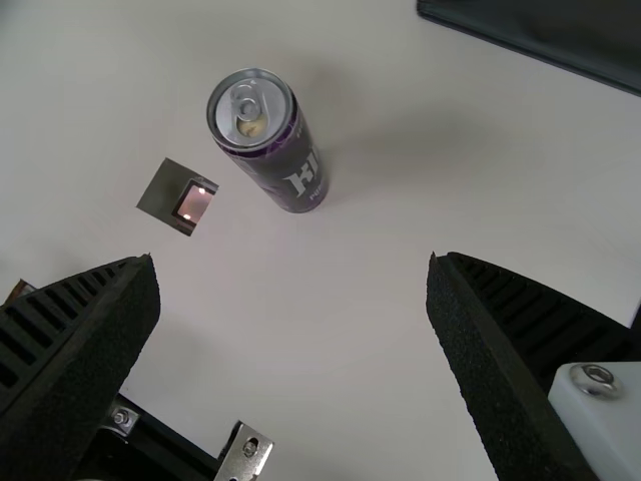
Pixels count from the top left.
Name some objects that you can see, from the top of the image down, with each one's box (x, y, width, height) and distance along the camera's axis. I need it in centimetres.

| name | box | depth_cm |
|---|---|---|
| purple beverage can | [206, 68, 123, 145] | 23.3 |
| small square mirror | [137, 158, 81, 77] | 39.8 |

